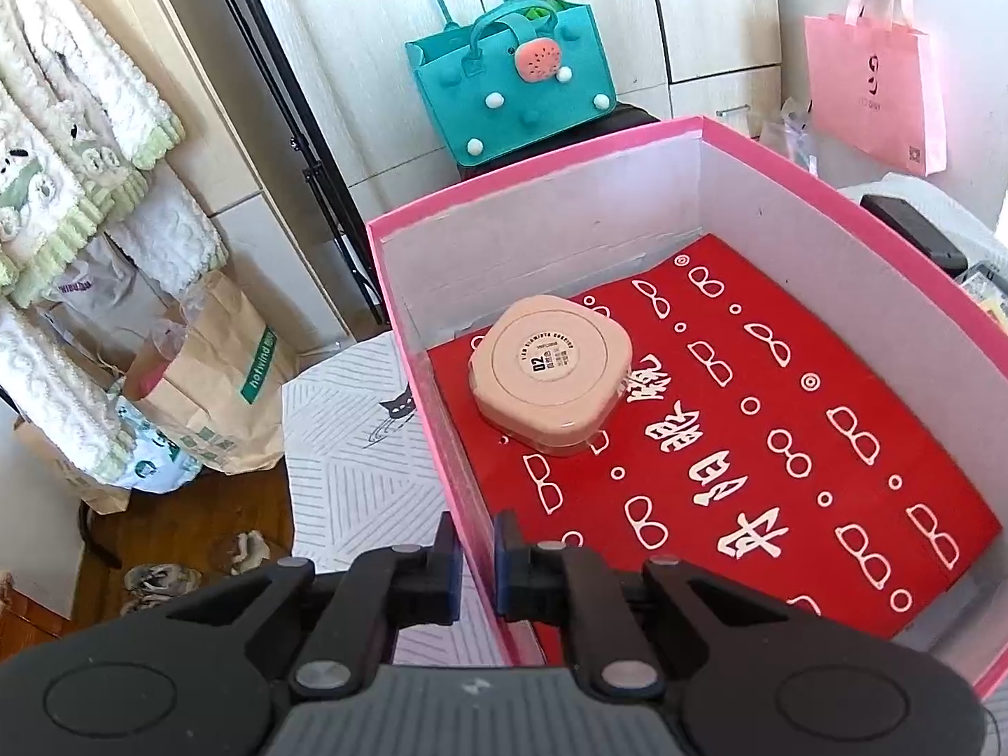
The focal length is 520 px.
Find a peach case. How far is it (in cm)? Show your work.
Pixel: (550, 382)
Edges: (508, 433), (590, 310)
Size in pixels = √((590 − 508)² + (433 − 310)²) = 148 px
Actual size ≈ 7.6 cm
Depth = focal length × actual size ÷ size in pixels = 520 × 7.6 ÷ 148 = 26.7 cm
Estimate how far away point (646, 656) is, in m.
0.062
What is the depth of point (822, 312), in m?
0.230
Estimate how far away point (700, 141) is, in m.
0.258
